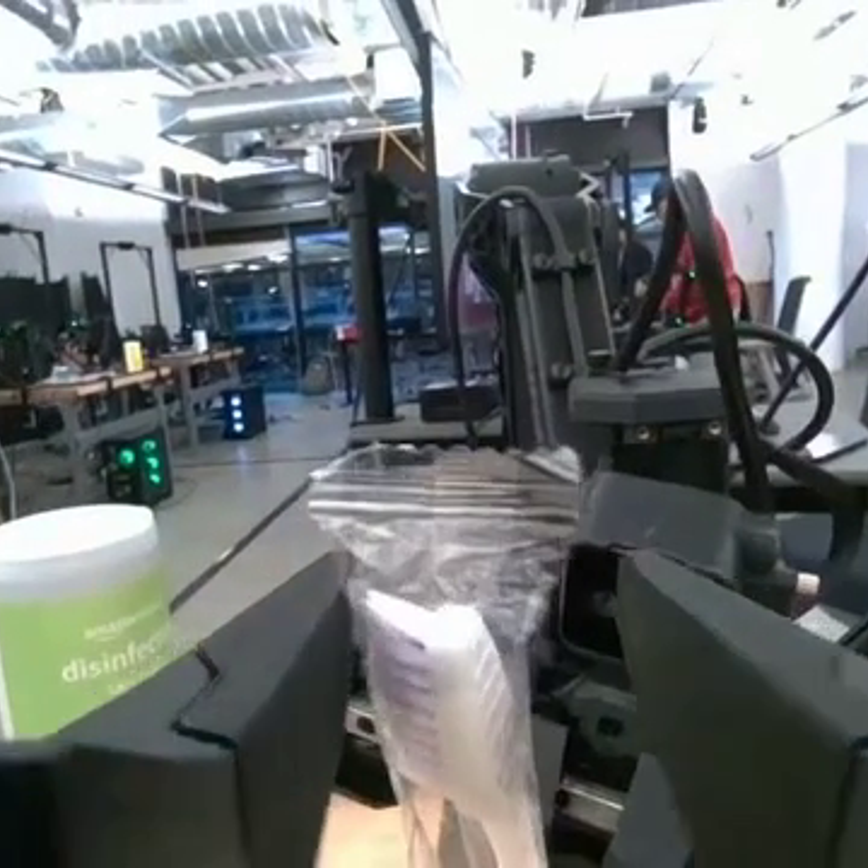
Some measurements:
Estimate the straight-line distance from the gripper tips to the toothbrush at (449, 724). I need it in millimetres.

Approx. 20 millimetres.

